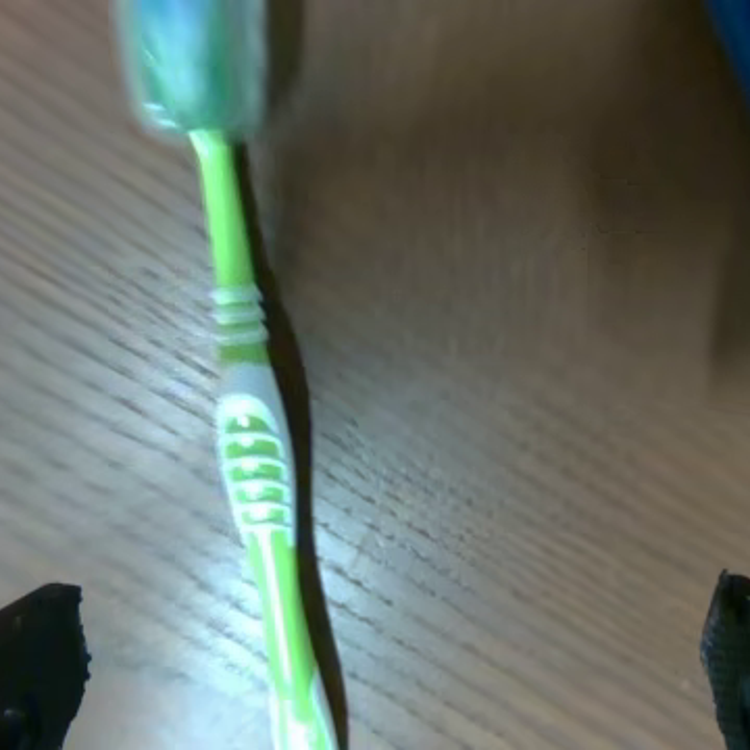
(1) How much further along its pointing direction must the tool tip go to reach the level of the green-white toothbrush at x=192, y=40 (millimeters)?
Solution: 42 mm
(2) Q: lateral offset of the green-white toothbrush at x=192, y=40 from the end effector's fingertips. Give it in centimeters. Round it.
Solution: 3 cm to the left
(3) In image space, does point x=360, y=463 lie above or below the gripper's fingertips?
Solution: above
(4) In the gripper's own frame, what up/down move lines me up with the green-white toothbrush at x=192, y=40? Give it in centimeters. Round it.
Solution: 7 cm up
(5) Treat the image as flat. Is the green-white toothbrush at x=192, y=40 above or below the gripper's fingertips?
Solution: above
